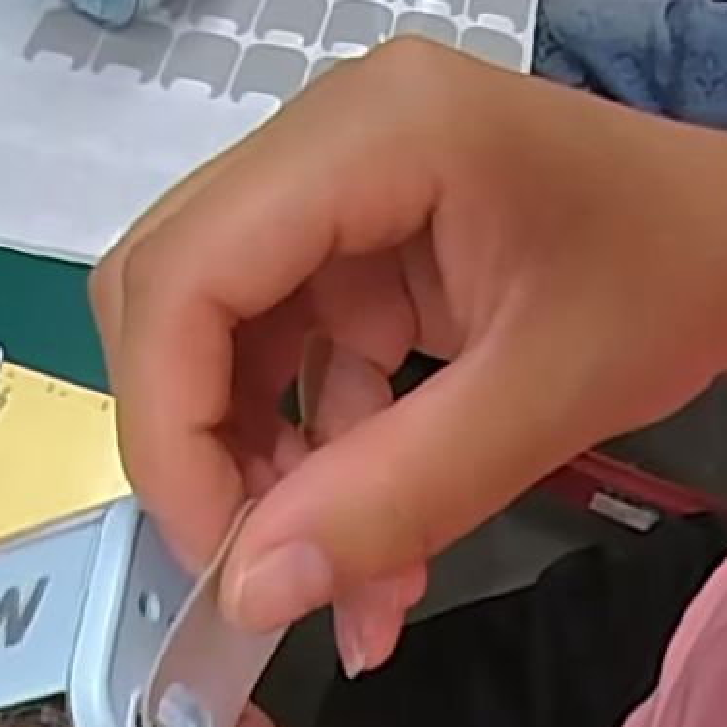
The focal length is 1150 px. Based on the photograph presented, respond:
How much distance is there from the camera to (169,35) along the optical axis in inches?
16.67

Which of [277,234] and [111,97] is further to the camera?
[111,97]

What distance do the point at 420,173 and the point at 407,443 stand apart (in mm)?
37

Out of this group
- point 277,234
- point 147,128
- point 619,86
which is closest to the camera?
point 277,234

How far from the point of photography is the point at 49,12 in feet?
1.42

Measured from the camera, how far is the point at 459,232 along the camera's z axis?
0.16 metres

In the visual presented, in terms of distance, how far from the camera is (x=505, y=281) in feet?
0.54

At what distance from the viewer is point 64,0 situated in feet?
1.40

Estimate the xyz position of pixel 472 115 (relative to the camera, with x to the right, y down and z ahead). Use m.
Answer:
(0.015, -0.034, 0.158)

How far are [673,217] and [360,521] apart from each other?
2.50 inches

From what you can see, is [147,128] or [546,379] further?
[147,128]

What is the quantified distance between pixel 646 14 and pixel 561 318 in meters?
0.61

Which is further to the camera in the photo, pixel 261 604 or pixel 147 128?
pixel 147 128

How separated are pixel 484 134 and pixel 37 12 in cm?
32.5

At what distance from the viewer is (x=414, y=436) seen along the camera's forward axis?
0.519 ft

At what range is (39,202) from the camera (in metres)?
0.37

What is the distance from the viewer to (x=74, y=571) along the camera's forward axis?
0.17 meters

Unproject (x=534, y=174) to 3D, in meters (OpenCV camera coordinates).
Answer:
(0.024, -0.027, 0.161)

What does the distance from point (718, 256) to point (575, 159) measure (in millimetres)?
26

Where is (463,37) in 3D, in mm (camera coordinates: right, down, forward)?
(40, -130, 449)

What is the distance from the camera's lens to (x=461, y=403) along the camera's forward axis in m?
0.16

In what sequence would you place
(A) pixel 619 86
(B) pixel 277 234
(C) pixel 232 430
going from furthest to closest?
(A) pixel 619 86 → (C) pixel 232 430 → (B) pixel 277 234
